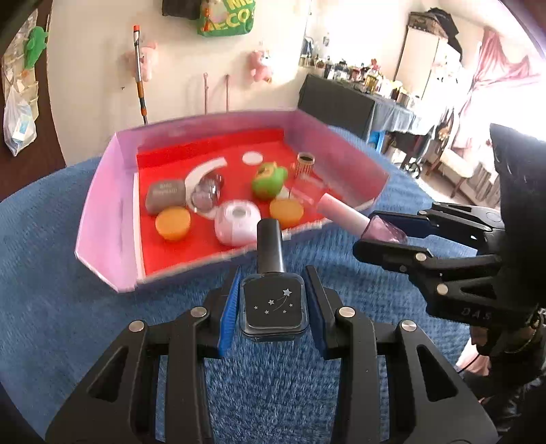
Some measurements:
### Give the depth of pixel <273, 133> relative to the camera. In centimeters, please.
35.4 cm

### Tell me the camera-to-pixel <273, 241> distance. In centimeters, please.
12.9 cm

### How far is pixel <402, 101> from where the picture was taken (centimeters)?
130.9 cm

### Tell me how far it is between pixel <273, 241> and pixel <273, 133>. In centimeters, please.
27.9 cm

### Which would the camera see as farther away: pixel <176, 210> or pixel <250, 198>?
Pixel <250, 198>

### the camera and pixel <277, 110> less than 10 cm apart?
No

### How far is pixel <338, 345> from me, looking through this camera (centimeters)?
6.3 cm

